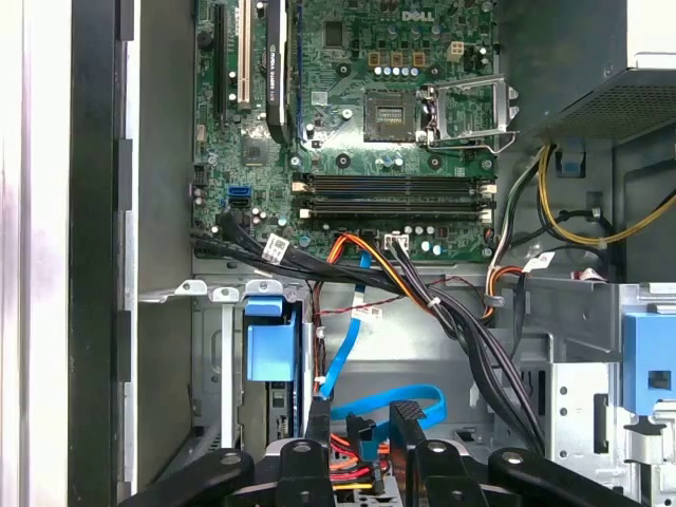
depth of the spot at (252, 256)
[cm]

~27.9cm

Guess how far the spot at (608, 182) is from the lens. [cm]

~35.6cm

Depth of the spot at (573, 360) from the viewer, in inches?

~9.2in

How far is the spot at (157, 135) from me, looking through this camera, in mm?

~253mm

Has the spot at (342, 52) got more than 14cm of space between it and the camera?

yes

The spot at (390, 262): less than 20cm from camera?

no

